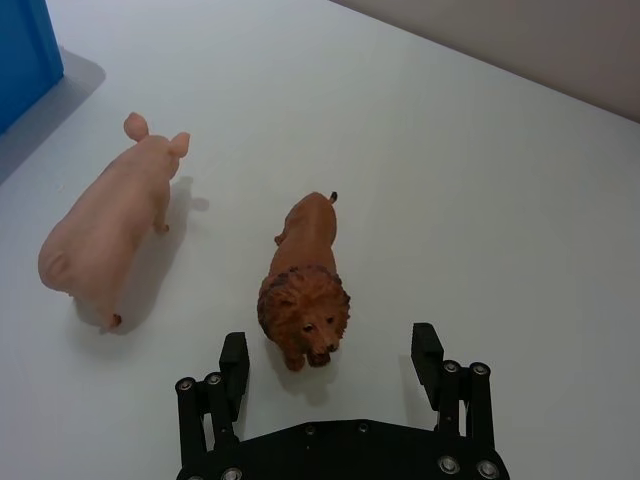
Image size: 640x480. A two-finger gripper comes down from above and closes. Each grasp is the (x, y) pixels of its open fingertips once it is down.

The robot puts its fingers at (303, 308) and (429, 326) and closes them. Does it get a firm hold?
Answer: No

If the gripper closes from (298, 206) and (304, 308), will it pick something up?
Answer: No

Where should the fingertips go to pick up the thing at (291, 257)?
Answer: [[245, 261], [351, 280]]

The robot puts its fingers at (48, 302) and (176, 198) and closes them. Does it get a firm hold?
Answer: No

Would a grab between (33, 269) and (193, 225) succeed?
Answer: Yes

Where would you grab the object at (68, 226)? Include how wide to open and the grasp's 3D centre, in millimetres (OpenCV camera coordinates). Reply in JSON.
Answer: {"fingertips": [[59, 217], [194, 248]], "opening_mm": 60, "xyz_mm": [-85, -3, 176]}

